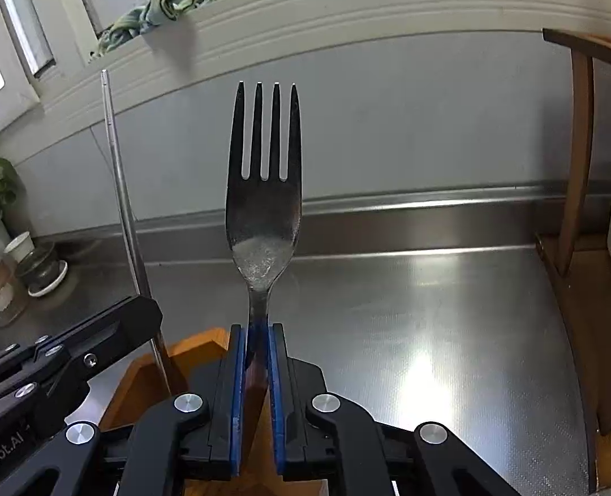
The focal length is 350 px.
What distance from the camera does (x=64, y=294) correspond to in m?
0.401

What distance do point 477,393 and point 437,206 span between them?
15.9cm

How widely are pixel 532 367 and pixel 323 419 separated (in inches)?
7.82

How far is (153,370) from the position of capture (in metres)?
0.145

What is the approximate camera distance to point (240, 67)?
25.9 centimetres

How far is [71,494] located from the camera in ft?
0.136

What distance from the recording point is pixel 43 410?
6.6 cm

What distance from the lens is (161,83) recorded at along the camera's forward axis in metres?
0.278

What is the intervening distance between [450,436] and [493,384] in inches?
6.38

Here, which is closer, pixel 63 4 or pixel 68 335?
pixel 68 335

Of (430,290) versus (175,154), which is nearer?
(430,290)

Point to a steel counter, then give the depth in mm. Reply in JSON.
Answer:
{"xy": [451, 332], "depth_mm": 238}

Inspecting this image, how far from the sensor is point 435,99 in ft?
0.809

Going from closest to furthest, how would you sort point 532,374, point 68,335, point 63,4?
point 68,335, point 532,374, point 63,4

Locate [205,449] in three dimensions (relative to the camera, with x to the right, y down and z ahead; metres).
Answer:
(-0.020, 0.044, 0.064)

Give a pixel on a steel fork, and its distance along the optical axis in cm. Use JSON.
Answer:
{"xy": [265, 196], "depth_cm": 11.9}

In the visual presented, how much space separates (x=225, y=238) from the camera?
1.180 feet

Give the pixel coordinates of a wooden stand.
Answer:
(581,162)

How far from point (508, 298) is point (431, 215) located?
98mm

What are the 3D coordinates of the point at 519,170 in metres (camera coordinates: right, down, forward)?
(0.194, -0.068, 0.265)
